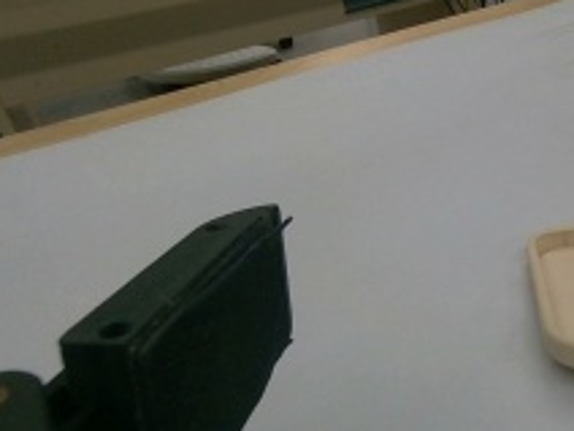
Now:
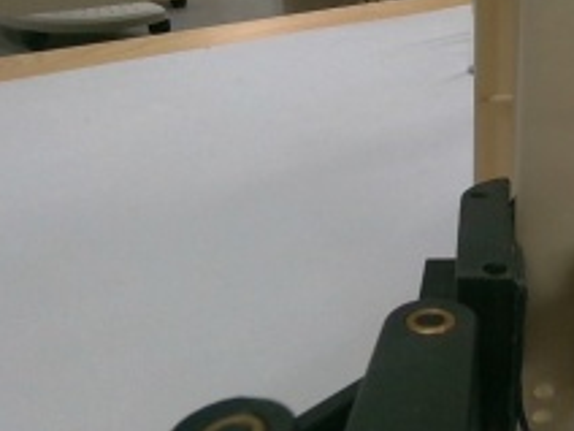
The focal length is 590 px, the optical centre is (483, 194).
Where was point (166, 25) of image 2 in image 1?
[278, 64]
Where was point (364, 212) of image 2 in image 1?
[524, 174]
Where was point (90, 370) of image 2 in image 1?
[335, 300]
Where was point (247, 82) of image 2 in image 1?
[397, 82]
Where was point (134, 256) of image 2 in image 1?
[344, 218]
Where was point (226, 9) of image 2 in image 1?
[327, 44]
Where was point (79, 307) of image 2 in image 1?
[313, 257]
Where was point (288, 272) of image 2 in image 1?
[472, 223]
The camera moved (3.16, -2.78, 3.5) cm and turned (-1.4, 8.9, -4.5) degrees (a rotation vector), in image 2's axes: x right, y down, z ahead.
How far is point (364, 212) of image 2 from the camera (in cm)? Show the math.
Match in image 1: (524, 174)
Lens distortion: small
With the camera's turn undone = (524, 174) rotated by (1.4, -8.9, 4.5) degrees = (434, 159)
Shift in x = 434 − 364 = 70 px
Pixels from centre = 434 − 483 = -49 px
Depth = (focal length × move right − pixels from centre × move ahead) ÷ shift = (590 × 3.16 − (-49) × 3.5) ÷ 70 = (1864.4 − (-171.5)) ÷ 70 = 2035.9 ÷ 70 = 29.1 cm
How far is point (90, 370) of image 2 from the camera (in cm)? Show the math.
Match in image 1: (335, 300)
Lens distortion: small
With the camera's turn undone = (335, 300) rotated by (1.4, -8.9, 4.5) degrees = (226, 274)
Shift in x = 226 − 90 = 136 px
Pixels from centre = 226 − 483 = -257 px
Depth = (focal length × move right − pixels from centre × move ahead) ÷ shift = (590 × 3.16 − (-257) × 3.5) ÷ 136 = (1864.4 − (-899.5)) ÷ 136 = 2763.9 ÷ 136 = 20.3 cm
